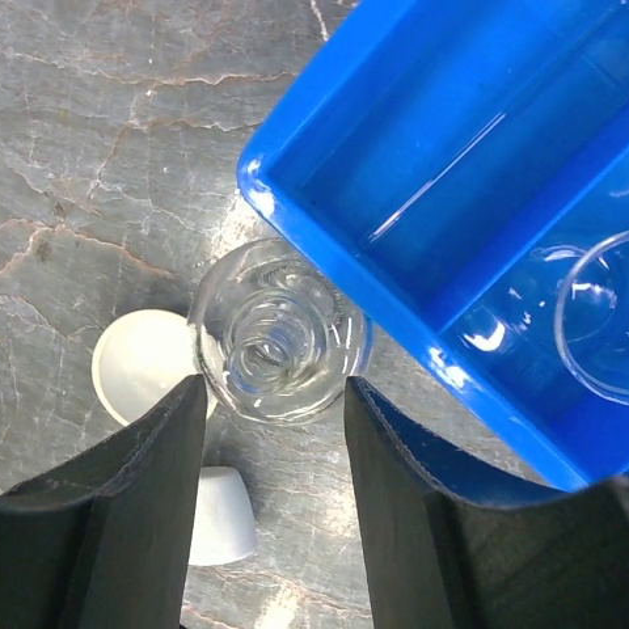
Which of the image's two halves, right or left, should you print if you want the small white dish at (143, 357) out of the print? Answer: right
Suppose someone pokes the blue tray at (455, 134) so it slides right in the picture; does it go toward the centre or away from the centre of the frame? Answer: away from the centre
